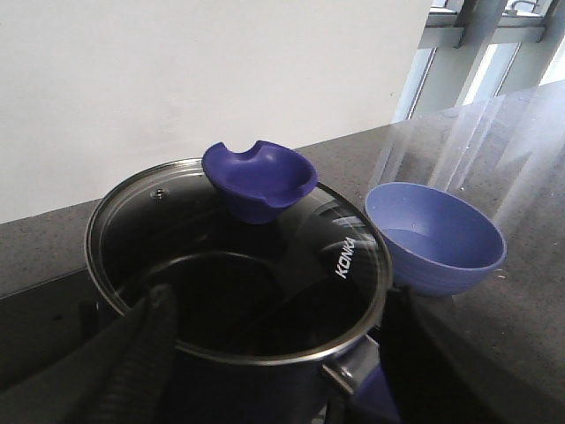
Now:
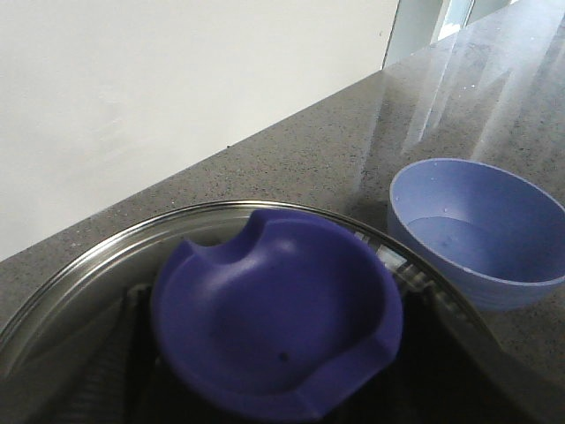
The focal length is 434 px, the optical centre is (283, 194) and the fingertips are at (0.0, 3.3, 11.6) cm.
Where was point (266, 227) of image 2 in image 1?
[261, 148]
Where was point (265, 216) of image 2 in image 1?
[262, 144]
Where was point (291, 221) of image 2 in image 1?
[274, 148]
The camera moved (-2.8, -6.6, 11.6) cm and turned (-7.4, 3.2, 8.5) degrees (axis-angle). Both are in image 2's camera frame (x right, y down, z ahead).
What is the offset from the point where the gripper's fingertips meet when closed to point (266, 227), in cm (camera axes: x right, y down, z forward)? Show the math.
Match in image 1: (261, 148)
Lens distortion: small
With the camera's turn undone = (261, 148) rotated by (7.4, -3.2, -8.5) degrees = (225, 96)
Shift in y = 96 − 227 = -131 px
Pixels from centre = 96 − 194 = -98 px
Depth = (focal length × move down − pixels from centre × move ahead) ÷ shift = (434 × (-6.6) − (-98) × 11.6) ÷ (-131) = (-2864.4 − (-1136.8)) ÷ (-131) = -1727.6 ÷ (-131) = 13.2 cm
Right of the camera = (x − centre x) × depth ÷ focal length = (266 − 283) × 13.2 ÷ 434 = -0.5 cm
Down from the camera = (y − centre y) × depth ÷ focal length = (227 − 194) × 13.2 ÷ 434 = 1.0 cm
From the fingertips = (right, down, depth) − fingertips = (-0.5, 1.0, 13.2) − (0.0, 3.3, 11.6) = (-0.5, -2.3, 1.6) cm
Between the fingers? no
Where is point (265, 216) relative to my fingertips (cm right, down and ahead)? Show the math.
Match in image 1: (262, 144)
Lens distortion: small
With the camera's turn undone = (262, 144) rotated by (7.4, -3.2, -8.5) degrees = (225, 91)
Shift in y = 91 − 216 = -125 px
Pixels from centre = 91 − 194 = -103 px
Depth = (focal length × move down − pixels from centre × move ahead) ÷ shift = (434 × (-6.6) − (-103) × 11.6) ÷ (-125) = (-2864.4 − (-1194.8)) ÷ (-125) = -1669.6 ÷ (-125) = 13.4 cm
Right of the camera = (x − centre x) × depth ÷ focal length = (265 − 283) × 13.4 ÷ 434 = -0.6 cm
Down from the camera = (y − centre y) × depth ÷ focal length = (216 − 194) × 13.4 ÷ 434 = 0.7 cm
From the fingertips = (right, down, depth) − fingertips = (-0.6, 0.7, 13.4) − (0.0, 3.3, 11.6) = (-0.6, -2.6, 1.8) cm
Between the fingers? no
